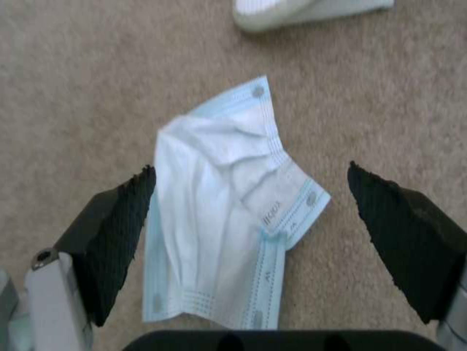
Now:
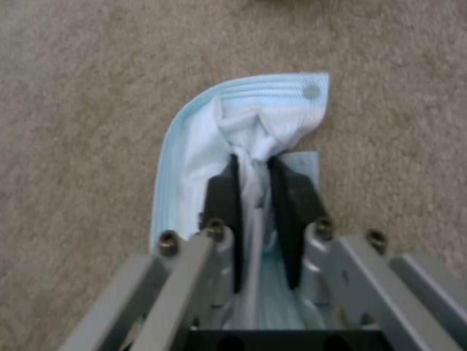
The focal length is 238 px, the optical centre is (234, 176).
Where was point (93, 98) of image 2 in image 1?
[106, 108]
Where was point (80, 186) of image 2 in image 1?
[96, 181]
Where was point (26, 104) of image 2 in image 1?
[43, 109]
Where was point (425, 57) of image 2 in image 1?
[366, 97]
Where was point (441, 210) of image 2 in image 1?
hidden
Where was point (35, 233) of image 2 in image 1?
[54, 218]
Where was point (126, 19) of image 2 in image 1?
[135, 44]
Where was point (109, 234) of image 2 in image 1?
hidden
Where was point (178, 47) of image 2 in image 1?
[181, 72]
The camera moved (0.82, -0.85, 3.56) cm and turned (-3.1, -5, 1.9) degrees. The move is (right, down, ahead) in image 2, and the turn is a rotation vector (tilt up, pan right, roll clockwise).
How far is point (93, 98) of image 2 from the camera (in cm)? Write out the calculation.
Same point in image 1: (106, 108)
Lens distortion: small, but non-square pixels can throw off triangulation
Depth by eye ~ 16.2 cm
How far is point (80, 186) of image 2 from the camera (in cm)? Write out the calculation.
Same point in image 1: (96, 181)
Lens distortion: small
With the camera's turn undone = (96, 181) rotated by (3.1, 5, -1.9) degrees = (123, 172)
Disparity in x = 123 - 80 = 43 px
Pixels from centre = 123 - 234 = -111 px
Depth = (focal length * move right - pixels from centre * move ahead) / disparity = (238 * 0.82 - (-111) * 3.56) / 43 = (195.16 - (-395.16)) / 43 = 590.32 / 43 = 13.7 cm
